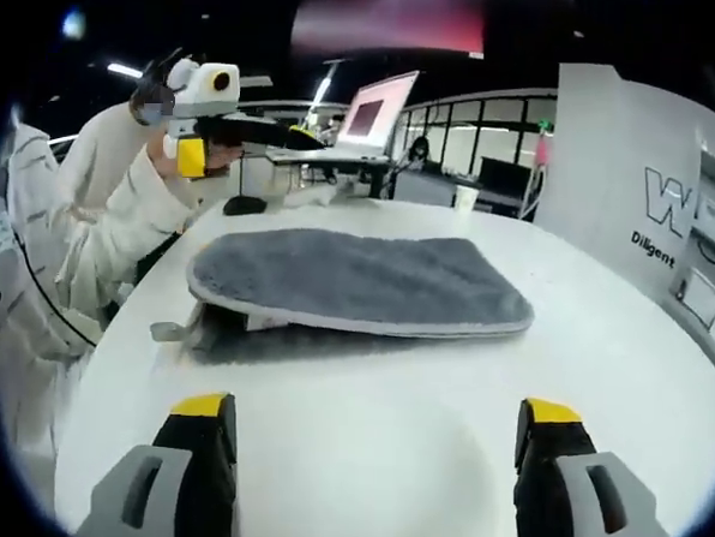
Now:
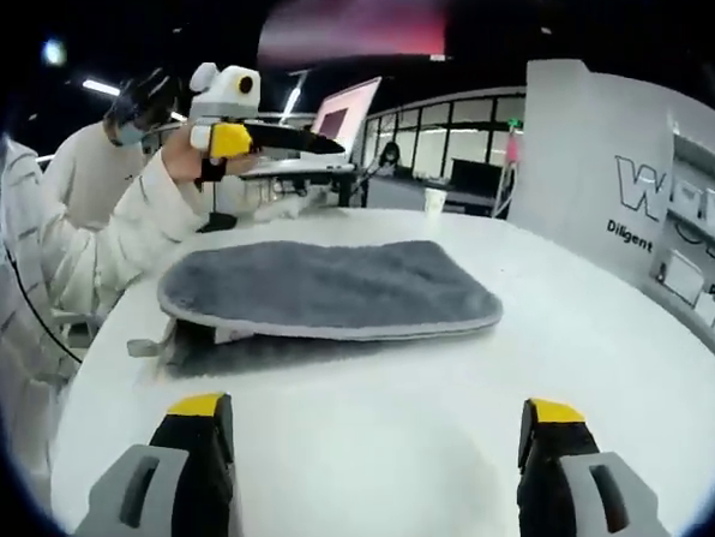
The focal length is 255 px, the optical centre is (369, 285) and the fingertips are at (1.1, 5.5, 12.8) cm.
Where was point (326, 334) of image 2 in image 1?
[366, 328]
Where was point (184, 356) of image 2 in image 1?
[212, 341]
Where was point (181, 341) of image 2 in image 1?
[210, 326]
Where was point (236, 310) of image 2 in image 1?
[270, 297]
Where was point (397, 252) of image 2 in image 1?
[433, 248]
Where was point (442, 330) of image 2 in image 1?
[478, 332]
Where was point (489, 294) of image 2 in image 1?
[522, 298]
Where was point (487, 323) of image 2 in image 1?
[520, 328]
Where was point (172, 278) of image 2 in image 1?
[202, 259]
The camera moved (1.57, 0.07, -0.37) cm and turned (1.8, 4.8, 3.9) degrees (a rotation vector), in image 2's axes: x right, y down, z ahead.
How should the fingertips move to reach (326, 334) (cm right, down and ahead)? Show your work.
Same point in image 1: (366, 328)
Lens distortion: small
With the camera's turn undone = (366, 328) rotated by (-1.8, -4.8, -3.9) degrees = (348, 337)
Parallax in x = 348 − 326 = 22 px
Pixels from centre = 348 − 369 = -21 px
Depth = (focal length × move right − pixels from centre × move ahead) / parallax = (255 × 1.57 − (-21) × (-0.37)) / 22 = (400.35 − 7.77) / 22 = 392.58 / 22 = 17.8 cm
Right of the camera = (x − centre x) × depth / focal length = (326 − 369) × 17.8 / 255 = -3.0 cm
Down from the camera = (y − centre y) × depth / focal length = (334 − 285) × 17.8 / 255 = 3.4 cm
Offset = (right, down, depth) − fingertips = (-3.0, 3.4, 17.8) − (1.1, 5.5, 12.8) = (-4.1, -2.1, 5.0) cm
Would the fingertips close on that exact spot? no
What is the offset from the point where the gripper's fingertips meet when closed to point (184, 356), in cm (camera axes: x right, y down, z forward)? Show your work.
Same point in image 1: (212, 341)
Lens distortion: too large to triangulate
Estimated depth ≈ 15.2 cm
Right of the camera ≈ -14.2 cm
Down from the camera ≈ 5.4 cm
Offset = (right, down, depth) − fingertips = (-14.2, 5.4, 15.2) − (1.1, 5.5, 12.8) = (-15.3, -0.1, 2.4) cm
Would the fingertips close on that exact spot? no
